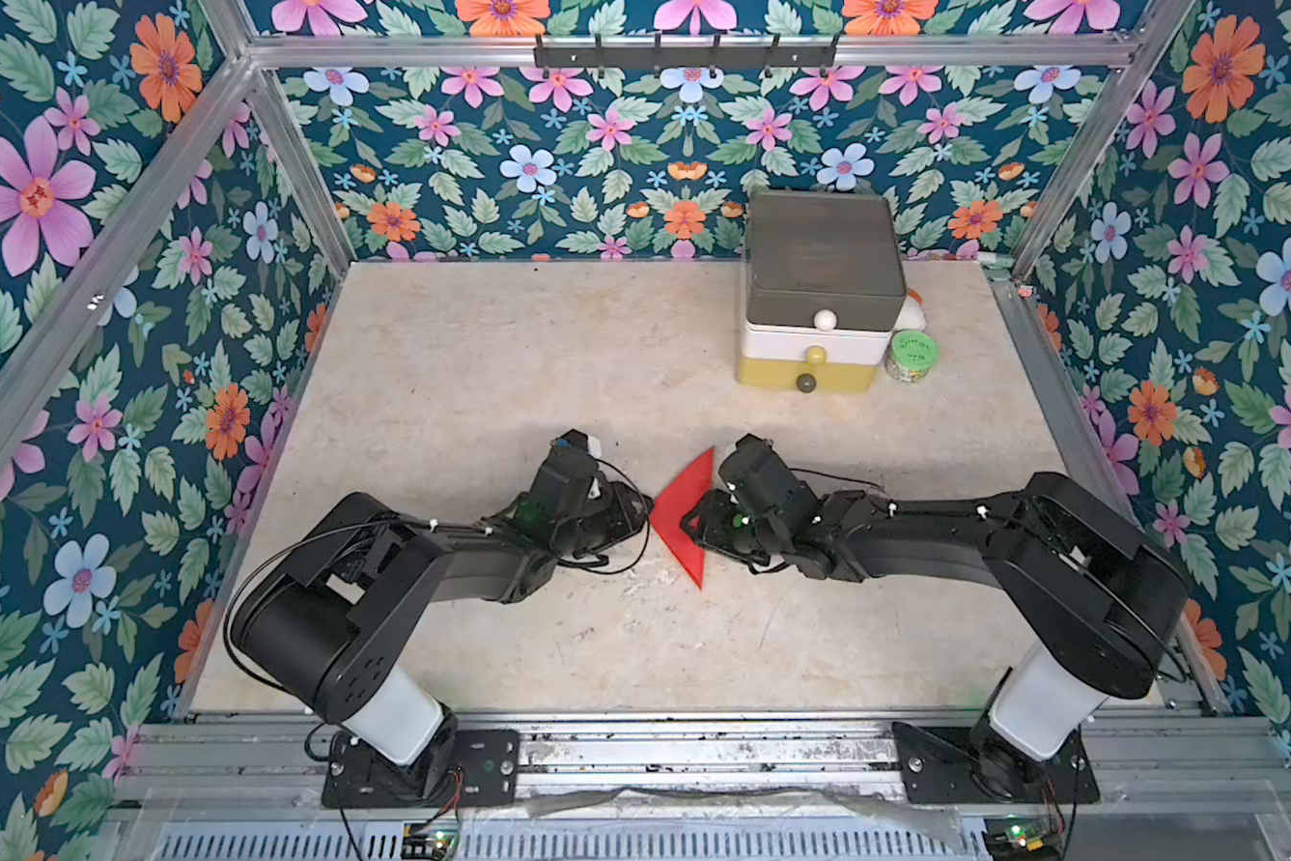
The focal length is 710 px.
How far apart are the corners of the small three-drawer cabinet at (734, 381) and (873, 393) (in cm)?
20.6
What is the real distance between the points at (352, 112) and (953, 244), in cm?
100.6
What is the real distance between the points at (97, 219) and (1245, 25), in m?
1.272
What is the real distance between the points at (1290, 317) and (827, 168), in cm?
59.2
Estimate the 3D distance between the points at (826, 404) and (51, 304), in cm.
91.0
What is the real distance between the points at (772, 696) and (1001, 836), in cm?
25.5
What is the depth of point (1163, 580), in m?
0.482
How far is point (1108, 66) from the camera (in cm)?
96.3
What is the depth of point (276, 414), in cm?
106.8
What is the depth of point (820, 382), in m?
1.031
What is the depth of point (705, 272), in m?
1.213
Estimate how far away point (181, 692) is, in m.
0.845
